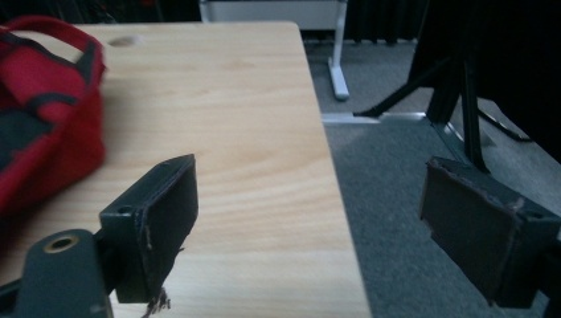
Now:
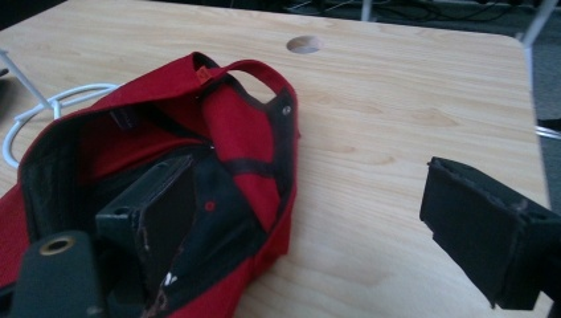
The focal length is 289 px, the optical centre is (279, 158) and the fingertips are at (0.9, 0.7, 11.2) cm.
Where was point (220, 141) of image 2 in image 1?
[18, 87]
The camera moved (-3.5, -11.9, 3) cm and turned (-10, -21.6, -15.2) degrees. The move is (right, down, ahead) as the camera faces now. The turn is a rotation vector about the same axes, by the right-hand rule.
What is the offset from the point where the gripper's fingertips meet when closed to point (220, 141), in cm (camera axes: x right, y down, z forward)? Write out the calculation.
Same point in image 1: (18, 87)
Lens distortion: small
Without the rotation = (18, 87) rotated by (10, 21.6, 15.2) degrees = (188, 7)
Parallax in y = 7 - 141 = -134 px
Pixels from centre = 7 - 158 = -151 px
Depth = (focal length * move down - pixels from centre * move ahead) / parallax = (289 * (-11.9) - (-151) * 3) / (-134) = (-3439.1 - (-453)) / (-134) = -2986.1 / (-134) = 22.3 cm
Right of the camera = (x - centre x) * depth / focal length = (220 - 279) * 22.3 / 289 = -4.6 cm
Down from the camera = (y - centre y) * depth / focal length = (141 - 158) * 22.3 / 289 = -1.3 cm
Offset = (right, down, depth) - fingertips = (-4.6, -1.3, 22.3) - (0.9, 0.7, 11.2) = (-5.5, -2.0, 11.1) cm
Between the fingers? no
